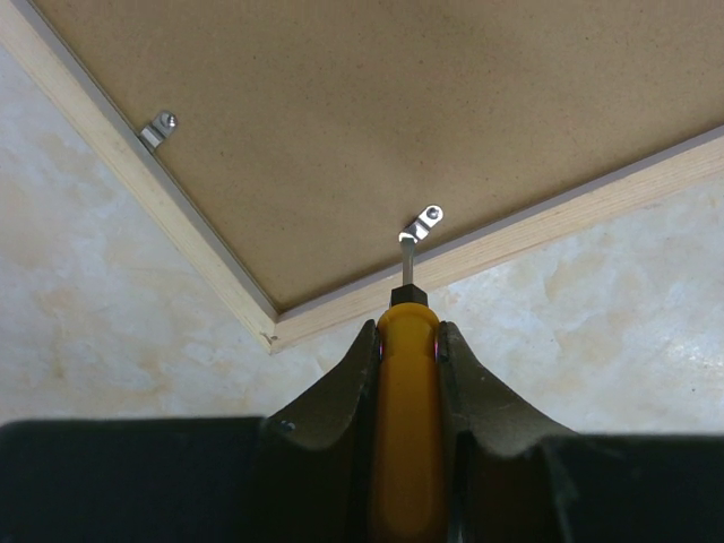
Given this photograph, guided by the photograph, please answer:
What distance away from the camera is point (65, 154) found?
0.23m

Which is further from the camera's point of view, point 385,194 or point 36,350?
point 36,350

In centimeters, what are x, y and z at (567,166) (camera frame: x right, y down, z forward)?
(7.9, -4.0, 18.1)

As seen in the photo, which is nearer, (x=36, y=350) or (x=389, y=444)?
(x=389, y=444)

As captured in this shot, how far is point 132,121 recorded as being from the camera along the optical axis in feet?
0.67

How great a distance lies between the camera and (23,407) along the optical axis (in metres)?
0.33

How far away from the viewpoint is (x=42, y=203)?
241 mm

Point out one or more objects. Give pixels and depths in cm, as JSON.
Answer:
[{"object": "yellow-handled screwdriver", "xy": [408, 430], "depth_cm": 9.7}, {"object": "small metal clip", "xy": [419, 224], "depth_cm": 20.4}]

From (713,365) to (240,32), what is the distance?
0.855ft

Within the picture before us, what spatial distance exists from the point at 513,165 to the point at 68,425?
175 mm

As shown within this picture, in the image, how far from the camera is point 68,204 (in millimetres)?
240

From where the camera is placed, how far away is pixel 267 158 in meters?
0.20

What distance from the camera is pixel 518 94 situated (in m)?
0.17

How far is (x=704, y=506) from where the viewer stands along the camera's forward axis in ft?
0.09

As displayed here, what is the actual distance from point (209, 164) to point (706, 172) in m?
0.19

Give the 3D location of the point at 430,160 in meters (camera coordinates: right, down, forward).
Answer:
(0.027, -0.043, 0.189)

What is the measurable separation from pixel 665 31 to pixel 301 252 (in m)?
0.16
